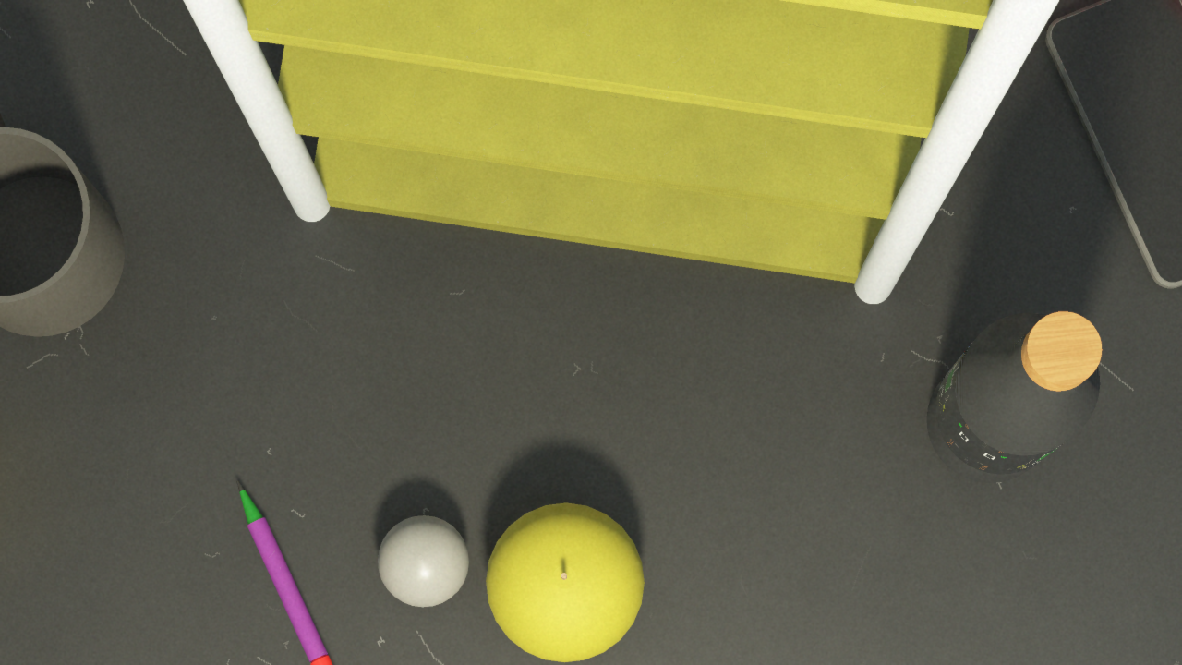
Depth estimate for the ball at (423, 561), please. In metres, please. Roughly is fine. 1.3 metres.
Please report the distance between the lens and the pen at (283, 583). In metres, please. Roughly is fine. 1.4 metres.
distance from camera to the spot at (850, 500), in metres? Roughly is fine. 1.4 metres.
